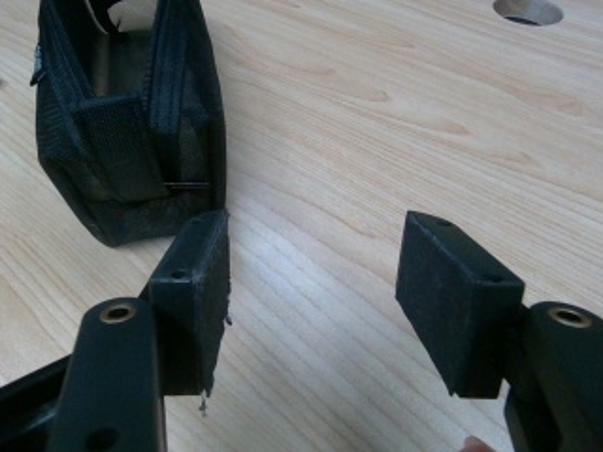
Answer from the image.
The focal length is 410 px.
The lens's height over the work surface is 14.9 centimetres.
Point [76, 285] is 0.0 centimetres above the work surface.
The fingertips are 5.6 centimetres off the work surface.
